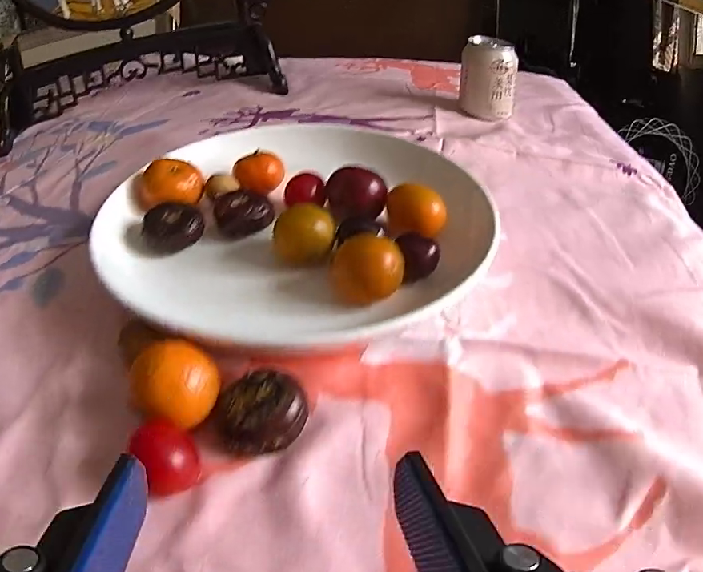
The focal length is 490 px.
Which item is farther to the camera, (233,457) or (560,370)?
(560,370)

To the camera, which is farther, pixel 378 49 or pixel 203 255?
pixel 378 49

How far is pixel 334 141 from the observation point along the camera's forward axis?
39.7 centimetres

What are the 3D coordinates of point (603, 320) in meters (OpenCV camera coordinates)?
(0.152, 0.017, 0.267)

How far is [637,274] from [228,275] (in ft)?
0.89

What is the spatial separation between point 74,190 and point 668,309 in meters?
0.48

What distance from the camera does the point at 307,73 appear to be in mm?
669

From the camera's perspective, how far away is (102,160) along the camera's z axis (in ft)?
1.45

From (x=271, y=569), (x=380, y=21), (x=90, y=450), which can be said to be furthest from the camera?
(x=380, y=21)

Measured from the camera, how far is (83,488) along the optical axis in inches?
7.03

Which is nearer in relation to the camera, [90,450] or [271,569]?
[271,569]

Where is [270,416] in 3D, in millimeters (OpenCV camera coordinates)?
(-33, 53, 194)

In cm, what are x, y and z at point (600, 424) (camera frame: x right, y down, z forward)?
(12.3, 6.2, 21.1)

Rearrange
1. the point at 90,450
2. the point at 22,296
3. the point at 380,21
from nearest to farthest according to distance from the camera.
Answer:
the point at 90,450 → the point at 22,296 → the point at 380,21

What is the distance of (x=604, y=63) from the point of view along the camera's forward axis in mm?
2346

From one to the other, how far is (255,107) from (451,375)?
0.42 meters

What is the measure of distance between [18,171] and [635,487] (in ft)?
1.99

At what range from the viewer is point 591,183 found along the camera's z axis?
1.321 ft

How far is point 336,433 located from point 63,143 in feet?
1.62

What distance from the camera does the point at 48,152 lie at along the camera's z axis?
1.576 ft

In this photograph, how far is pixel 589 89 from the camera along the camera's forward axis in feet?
8.23

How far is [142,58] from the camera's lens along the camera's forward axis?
571 millimetres

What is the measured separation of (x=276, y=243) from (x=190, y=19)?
48.58 inches
